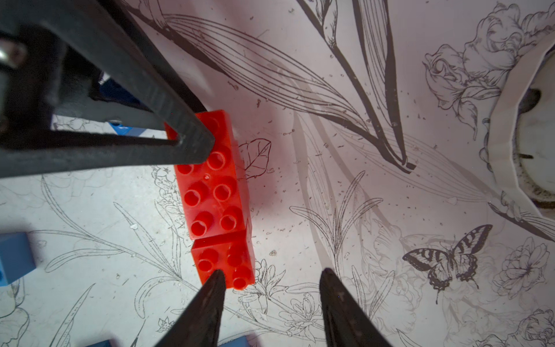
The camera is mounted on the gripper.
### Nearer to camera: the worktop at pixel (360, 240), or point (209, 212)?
point (209, 212)

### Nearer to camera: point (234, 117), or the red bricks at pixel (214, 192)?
the red bricks at pixel (214, 192)

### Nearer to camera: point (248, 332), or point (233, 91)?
point (233, 91)

